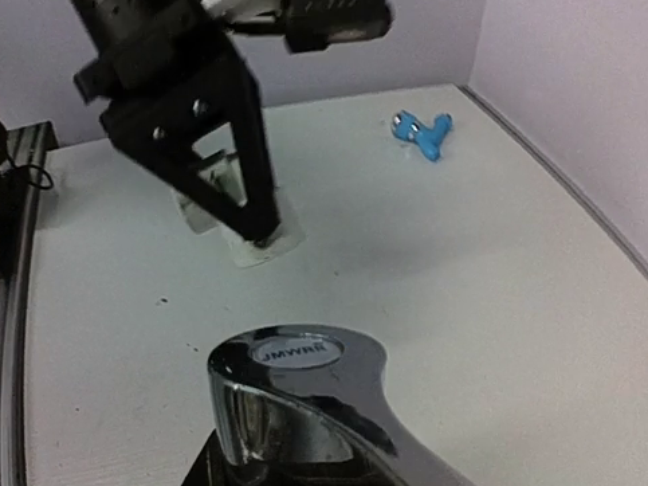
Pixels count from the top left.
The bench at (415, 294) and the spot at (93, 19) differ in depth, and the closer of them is the spot at (93, 19).
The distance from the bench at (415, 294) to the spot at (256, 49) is 17in.
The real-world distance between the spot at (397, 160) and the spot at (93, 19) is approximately 19in.
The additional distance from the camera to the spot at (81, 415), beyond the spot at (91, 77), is 7in.
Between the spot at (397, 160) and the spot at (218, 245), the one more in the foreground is the spot at (218, 245).
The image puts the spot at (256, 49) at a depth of 25in.
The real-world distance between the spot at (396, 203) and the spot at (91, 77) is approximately 17in.
